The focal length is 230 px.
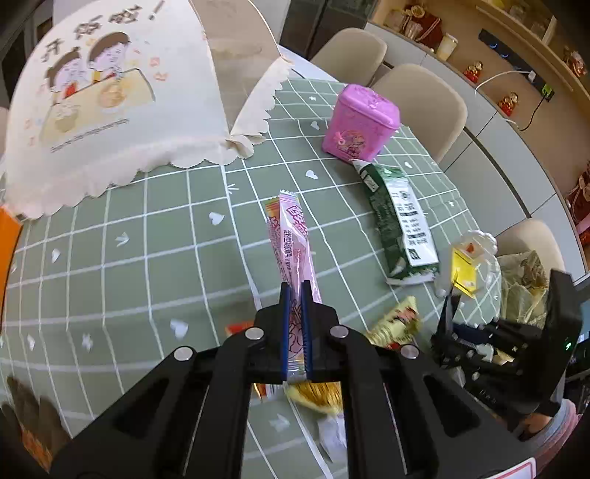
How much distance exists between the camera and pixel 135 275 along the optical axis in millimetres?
162

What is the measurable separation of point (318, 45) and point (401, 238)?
63.43 inches

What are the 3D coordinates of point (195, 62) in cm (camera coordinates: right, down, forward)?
(-10.9, -19.5, 18.2)

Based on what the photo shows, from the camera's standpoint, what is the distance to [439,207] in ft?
1.015

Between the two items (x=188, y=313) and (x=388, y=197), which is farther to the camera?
(x=388, y=197)

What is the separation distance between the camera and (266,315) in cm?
9.0

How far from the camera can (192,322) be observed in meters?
0.159

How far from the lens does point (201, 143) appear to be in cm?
23.4

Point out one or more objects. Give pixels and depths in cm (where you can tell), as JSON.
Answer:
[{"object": "round table", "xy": [155, 235], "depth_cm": 18.3}, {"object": "long pink plastic candy wrapper", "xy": [291, 235], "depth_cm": 13.1}, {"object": "pink lidded tin", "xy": [359, 123], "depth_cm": 23.3}, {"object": "wooden shelf", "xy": [520, 28]}, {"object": "long pale cabinet counter", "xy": [516, 155]}]

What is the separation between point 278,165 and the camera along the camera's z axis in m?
0.261

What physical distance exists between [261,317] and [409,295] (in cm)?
19.6

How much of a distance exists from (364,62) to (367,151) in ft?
3.151

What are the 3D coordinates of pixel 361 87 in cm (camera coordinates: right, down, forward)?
(9.0, -19.5, 24.2)

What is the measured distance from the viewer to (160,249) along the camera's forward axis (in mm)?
179

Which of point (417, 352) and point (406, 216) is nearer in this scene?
point (417, 352)

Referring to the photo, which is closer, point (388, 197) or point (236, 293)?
point (236, 293)

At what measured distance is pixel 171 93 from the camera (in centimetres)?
18.9

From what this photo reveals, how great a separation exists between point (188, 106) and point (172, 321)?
22.4cm
